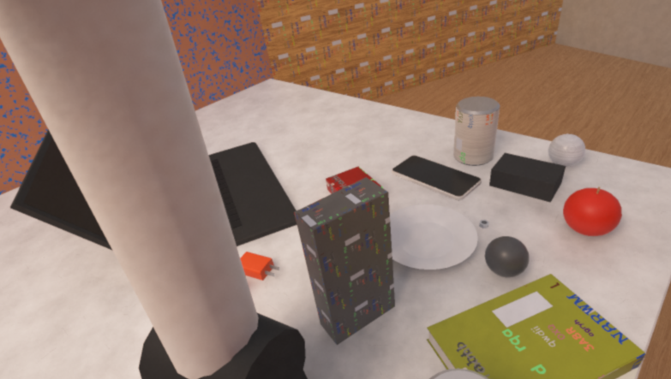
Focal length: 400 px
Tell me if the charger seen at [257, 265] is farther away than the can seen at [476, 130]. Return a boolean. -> false
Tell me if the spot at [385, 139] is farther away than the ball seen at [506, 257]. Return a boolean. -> true
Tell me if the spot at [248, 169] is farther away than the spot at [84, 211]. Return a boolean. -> true
